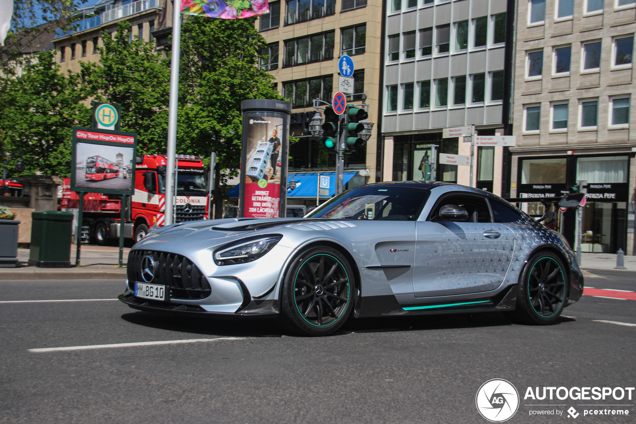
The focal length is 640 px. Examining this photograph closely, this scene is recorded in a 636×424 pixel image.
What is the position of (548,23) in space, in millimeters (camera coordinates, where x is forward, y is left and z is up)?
(33875, -12281, 10005)

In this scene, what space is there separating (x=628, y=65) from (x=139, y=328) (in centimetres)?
3177

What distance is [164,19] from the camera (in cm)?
5556

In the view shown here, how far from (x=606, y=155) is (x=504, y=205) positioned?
2763 cm

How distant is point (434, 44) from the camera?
38406 mm

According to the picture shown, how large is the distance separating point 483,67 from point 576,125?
20.4 ft

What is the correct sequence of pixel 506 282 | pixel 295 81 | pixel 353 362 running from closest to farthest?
pixel 353 362 < pixel 506 282 < pixel 295 81

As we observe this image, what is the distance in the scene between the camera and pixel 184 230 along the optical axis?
5.56m

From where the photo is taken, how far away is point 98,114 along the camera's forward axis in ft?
42.7

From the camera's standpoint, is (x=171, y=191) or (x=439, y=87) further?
(x=439, y=87)

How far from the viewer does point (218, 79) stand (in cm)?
3403

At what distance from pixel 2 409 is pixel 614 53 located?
34068mm

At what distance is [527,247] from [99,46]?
3900 cm

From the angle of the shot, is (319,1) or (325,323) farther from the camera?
(319,1)

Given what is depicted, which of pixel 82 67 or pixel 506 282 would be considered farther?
pixel 82 67

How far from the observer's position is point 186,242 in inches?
204

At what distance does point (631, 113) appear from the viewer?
3075cm

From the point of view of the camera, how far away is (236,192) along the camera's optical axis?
46.6 meters

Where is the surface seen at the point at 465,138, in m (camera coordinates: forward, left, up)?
(18.62, -4.31, 2.14)

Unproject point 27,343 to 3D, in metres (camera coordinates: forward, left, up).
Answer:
(4.58, 2.09, -0.95)

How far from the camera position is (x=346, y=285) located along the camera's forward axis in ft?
17.7

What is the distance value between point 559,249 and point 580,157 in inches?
1111

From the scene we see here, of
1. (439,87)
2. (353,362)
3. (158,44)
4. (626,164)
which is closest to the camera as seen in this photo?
(353,362)
